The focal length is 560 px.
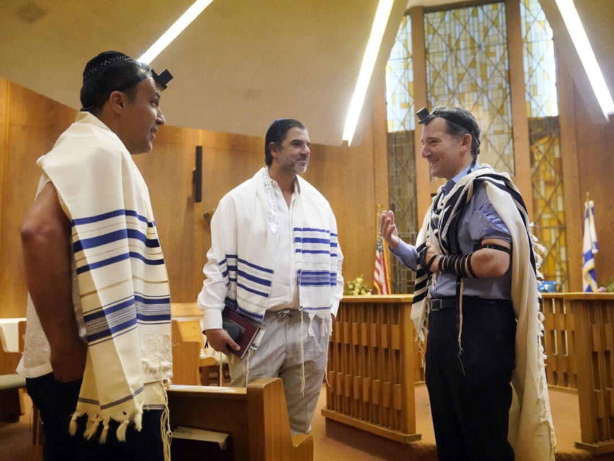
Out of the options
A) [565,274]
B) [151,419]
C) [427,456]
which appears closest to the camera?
[151,419]

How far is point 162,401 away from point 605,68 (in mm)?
7447

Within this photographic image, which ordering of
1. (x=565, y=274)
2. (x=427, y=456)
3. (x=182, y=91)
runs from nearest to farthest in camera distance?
(x=427, y=456) → (x=182, y=91) → (x=565, y=274)

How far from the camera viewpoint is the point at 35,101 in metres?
6.45

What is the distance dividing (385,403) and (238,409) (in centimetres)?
230

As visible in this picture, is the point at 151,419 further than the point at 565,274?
No

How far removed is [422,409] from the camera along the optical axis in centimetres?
401

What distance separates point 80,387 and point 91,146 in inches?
17.9

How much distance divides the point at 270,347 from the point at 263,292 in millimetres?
204

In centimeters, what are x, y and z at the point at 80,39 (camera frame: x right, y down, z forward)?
(-228, -192, 561)

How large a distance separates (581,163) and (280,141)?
22.4ft

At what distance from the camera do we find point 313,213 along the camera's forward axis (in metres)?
2.30

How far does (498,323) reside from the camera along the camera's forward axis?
1.77 m

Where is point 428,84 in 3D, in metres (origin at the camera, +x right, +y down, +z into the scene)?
(1.86, -2.23, 8.60)

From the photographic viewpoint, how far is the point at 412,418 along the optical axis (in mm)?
3116

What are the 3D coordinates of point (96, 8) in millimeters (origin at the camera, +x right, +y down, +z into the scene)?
(-2018, -2126, 5344)

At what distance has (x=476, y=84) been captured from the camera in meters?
8.51

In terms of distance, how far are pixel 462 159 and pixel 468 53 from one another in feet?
23.8

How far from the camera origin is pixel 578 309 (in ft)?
10.5

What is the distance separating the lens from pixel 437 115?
202cm

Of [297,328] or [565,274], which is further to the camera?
[565,274]

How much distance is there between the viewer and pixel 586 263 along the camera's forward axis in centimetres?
735

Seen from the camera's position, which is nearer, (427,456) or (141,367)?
(141,367)
